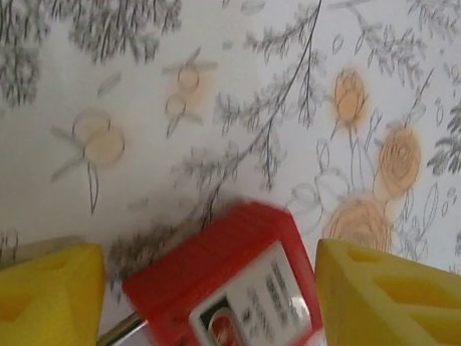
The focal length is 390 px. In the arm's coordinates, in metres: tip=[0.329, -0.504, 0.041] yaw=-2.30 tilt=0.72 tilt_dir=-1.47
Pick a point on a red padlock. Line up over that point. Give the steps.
Red padlock: at (222, 303)
Spot straight below the gripper: (200, 257)
Gap right in the picture ≈ 0.002 m
Gap up in the picture ≈ -0.010 m
Picture right, in the arm's axes = (cos(yaw), sin(yaw)) = (cos(-2.30), sin(-2.30)) = (-0.666, -0.746)
Picture up, in the arm's axes = (-sin(yaw), cos(yaw)) = (0.746, -0.666)
Move = gap right · picture right + gap up · picture up = 0.002 · (-0.666, -0.746) + (-0.010) · (0.746, -0.666) = (-0.009, 0.005) m
Goal = tip + move = (0.329, -0.504) + (-0.009, 0.005) = (0.320, -0.499) m
Length of the move = √((-0.009)² + 0.005²) = 0.010 m
Lined up already (within 0.02 m)? 0.010 < 0.02, so yes
